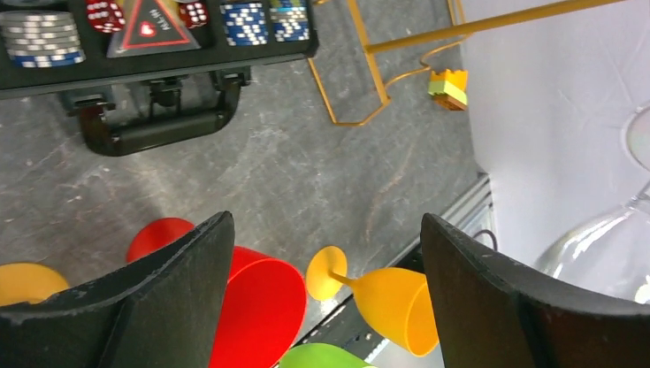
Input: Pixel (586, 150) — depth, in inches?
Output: Close to 25.9 in.
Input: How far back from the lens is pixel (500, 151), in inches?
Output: Depth: 30.4 in.
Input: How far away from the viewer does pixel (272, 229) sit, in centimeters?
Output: That's 46.1 cm.
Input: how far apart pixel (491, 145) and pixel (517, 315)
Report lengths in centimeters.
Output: approx 78.0 cm
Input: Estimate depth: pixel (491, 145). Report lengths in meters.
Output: Depth: 0.781 m.
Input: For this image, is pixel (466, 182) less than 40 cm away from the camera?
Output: no
